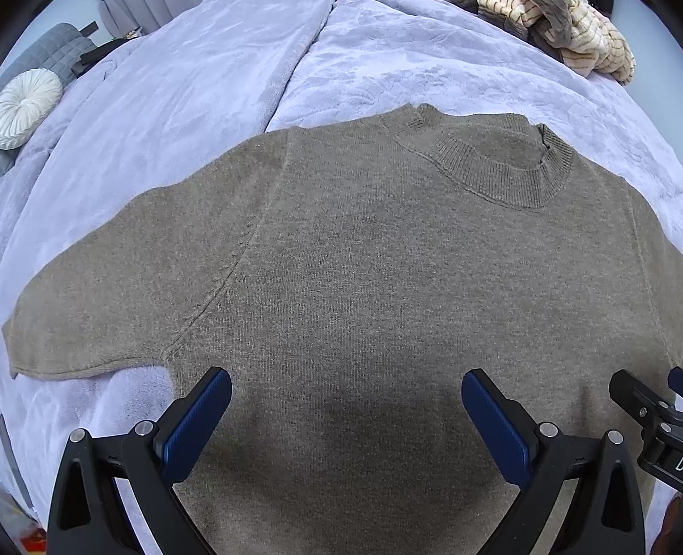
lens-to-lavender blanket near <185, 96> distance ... 9.4 in
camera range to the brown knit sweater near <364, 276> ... 5.6 in
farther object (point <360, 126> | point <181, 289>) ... point <360, 126>
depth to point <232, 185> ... 7.1 in
